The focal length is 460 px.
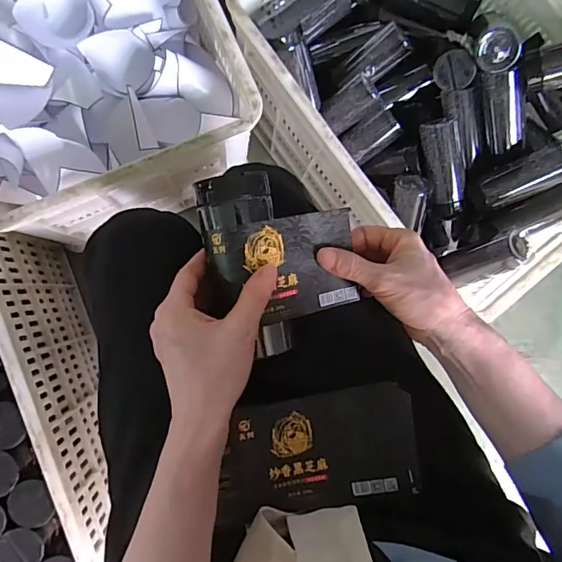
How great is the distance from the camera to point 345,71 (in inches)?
32.12

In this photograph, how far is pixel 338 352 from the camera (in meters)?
0.59

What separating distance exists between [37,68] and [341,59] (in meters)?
0.51

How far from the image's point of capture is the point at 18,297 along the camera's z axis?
2.283ft

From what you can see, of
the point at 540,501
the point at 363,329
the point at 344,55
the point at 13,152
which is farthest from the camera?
the point at 344,55

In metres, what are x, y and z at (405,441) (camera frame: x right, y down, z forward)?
(0.109, 0.139, 0.407)

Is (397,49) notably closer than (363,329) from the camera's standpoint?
No

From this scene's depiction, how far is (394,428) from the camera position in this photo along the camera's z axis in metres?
0.41

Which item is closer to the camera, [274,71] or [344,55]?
[274,71]

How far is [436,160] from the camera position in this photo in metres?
0.75

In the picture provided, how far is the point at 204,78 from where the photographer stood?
2.288 ft

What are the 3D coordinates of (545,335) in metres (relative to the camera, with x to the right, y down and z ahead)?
(0.624, 0.127, 1.093)

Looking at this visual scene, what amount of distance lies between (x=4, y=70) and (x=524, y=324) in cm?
113.8

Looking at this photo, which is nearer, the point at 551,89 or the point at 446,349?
the point at 446,349

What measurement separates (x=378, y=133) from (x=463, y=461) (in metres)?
0.55

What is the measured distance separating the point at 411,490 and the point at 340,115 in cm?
59.2

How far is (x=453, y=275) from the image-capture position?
78.9cm

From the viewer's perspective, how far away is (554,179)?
0.71 meters

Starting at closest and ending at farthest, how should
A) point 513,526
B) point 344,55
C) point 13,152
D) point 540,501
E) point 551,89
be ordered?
point 540,501
point 513,526
point 13,152
point 551,89
point 344,55

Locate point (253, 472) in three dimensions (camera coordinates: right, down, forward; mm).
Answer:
(-24, 166, 408)

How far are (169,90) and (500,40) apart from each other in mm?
502

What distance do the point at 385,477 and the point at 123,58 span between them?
0.66 meters

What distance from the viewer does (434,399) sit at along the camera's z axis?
43.6 centimetres
